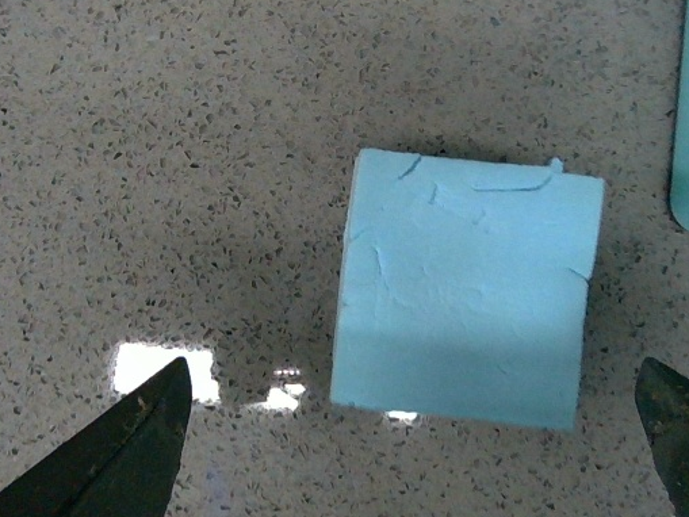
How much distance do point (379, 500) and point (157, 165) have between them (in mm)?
129

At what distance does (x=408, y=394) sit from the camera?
0.12m

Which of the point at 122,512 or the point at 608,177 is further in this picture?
the point at 608,177

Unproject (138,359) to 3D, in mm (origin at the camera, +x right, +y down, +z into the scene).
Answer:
(-66, 32, 174)

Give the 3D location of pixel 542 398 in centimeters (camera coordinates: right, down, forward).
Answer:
(4.3, 3.1, 11.7)

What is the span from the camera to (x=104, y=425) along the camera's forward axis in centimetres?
7.9

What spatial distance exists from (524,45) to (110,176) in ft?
0.46

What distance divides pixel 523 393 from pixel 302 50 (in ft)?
0.41

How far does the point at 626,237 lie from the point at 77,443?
0.17 m

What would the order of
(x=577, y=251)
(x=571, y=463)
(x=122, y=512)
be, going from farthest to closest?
(x=571, y=463)
(x=577, y=251)
(x=122, y=512)

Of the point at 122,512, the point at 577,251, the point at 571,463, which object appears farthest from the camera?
the point at 571,463

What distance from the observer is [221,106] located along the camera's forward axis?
0.17 m

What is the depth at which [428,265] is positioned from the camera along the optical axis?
0.12 meters

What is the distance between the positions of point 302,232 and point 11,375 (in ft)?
0.34

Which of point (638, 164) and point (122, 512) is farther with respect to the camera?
point (638, 164)

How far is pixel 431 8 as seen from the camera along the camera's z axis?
174 mm

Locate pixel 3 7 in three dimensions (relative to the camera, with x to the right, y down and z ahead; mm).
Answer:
(-111, -82, 176)

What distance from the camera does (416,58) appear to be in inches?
6.86

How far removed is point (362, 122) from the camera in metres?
0.17

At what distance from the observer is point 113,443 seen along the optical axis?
0.07m

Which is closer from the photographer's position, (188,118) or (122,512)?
(122,512)

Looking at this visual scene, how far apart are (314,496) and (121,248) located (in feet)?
0.33

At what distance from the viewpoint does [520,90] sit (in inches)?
6.85
